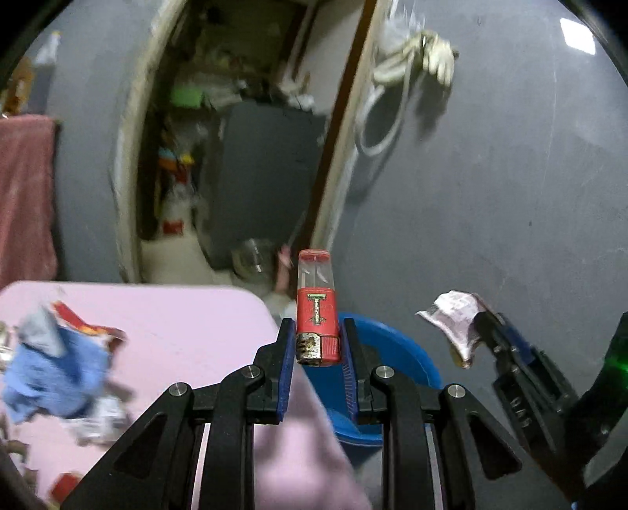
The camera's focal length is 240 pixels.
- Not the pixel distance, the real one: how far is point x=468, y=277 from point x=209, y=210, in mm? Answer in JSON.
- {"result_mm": 1119}
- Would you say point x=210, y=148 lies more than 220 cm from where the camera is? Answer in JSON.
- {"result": false}
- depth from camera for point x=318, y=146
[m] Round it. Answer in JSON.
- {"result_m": 1.13}
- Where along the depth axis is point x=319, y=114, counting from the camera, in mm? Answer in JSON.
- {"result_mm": 1034}
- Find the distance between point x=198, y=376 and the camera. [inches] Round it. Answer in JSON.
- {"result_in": 7}
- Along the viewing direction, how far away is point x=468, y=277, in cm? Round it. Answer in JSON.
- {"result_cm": 56}
